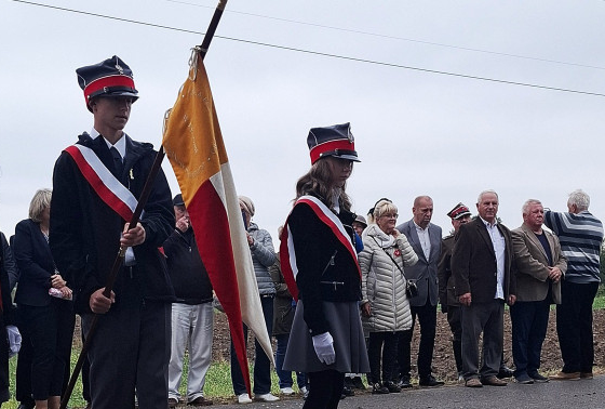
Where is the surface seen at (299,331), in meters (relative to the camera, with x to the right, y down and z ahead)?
(-0.02, 0.76, 5.96)

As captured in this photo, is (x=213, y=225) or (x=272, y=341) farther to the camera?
(x=272, y=341)

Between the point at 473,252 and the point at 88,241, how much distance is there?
282 inches

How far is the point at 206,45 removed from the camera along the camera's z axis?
521 centimetres

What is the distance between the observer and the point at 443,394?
10620 mm

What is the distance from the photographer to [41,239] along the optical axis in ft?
31.2

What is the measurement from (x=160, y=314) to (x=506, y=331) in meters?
15.8

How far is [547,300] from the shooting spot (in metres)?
12.0

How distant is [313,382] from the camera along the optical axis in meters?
5.92

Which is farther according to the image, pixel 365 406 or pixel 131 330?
pixel 365 406

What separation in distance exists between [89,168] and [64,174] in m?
0.13

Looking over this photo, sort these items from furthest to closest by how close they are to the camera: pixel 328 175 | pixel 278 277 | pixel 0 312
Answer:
pixel 278 277, pixel 328 175, pixel 0 312

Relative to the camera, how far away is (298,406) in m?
9.80

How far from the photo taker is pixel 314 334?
228 inches

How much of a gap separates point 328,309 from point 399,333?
18.2ft

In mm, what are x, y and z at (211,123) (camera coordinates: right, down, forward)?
(-489, -432, 5417)

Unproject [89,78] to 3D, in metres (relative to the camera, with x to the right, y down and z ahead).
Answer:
(-1.13, -0.66, 5.36)

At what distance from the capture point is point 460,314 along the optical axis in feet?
40.5

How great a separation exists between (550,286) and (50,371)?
605 centimetres

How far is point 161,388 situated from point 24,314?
4.52m

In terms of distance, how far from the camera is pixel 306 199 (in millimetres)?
5964

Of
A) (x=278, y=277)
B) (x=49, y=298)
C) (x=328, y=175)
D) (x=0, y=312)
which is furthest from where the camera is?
(x=278, y=277)
